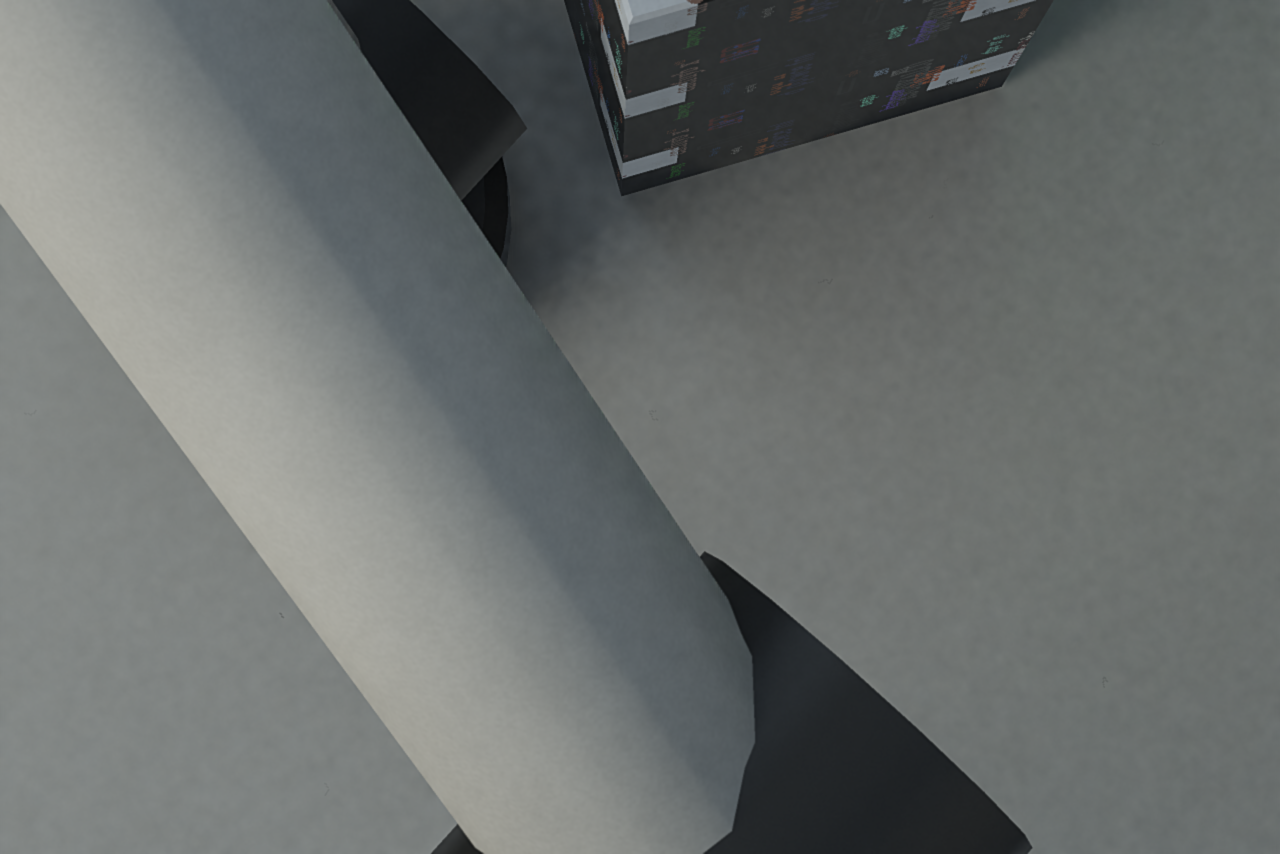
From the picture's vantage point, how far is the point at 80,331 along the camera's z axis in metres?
0.822

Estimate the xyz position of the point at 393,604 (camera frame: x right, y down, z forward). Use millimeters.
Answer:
(-29, 21, 519)

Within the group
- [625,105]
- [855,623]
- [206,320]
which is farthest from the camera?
[855,623]

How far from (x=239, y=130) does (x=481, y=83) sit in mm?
221

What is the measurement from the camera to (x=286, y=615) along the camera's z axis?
0.819m

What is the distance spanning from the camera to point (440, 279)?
0.506 meters

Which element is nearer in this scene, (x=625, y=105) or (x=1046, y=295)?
(x=625, y=105)

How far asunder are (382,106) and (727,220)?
0.324 meters

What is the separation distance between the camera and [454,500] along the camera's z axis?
51.2 cm

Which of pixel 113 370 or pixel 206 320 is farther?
pixel 113 370

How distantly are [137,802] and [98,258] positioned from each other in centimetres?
33.4

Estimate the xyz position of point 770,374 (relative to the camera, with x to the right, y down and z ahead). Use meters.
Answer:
(0.024, -0.010, 0.823)

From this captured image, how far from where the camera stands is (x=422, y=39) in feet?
2.292

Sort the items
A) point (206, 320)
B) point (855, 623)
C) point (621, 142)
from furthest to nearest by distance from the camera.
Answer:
point (855, 623) > point (621, 142) > point (206, 320)

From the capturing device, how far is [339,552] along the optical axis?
0.515 metres

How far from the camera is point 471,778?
1.760 ft

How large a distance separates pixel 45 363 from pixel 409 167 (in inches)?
12.87

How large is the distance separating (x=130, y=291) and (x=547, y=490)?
0.182ft

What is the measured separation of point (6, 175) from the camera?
0.491 metres

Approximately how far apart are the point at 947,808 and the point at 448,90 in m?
0.196

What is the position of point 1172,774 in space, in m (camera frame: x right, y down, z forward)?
(0.097, 0.063, 0.818)

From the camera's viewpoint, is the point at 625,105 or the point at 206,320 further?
the point at 625,105

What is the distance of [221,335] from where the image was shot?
1.633ft
